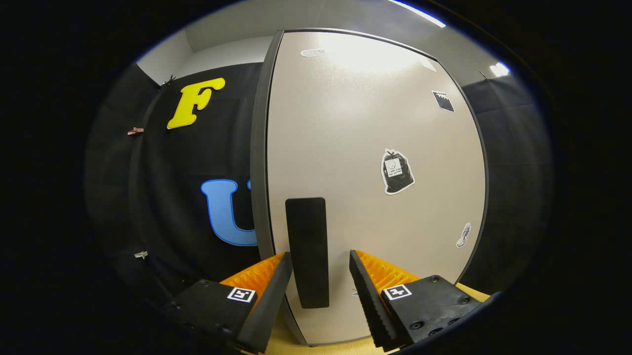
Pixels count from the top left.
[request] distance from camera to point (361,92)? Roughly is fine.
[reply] 16cm
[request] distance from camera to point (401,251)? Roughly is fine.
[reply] 16cm
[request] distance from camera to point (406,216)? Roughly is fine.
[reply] 16cm
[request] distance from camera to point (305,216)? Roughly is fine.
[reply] 15cm
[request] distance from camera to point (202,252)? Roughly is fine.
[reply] 52cm
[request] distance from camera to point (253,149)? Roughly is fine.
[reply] 15cm
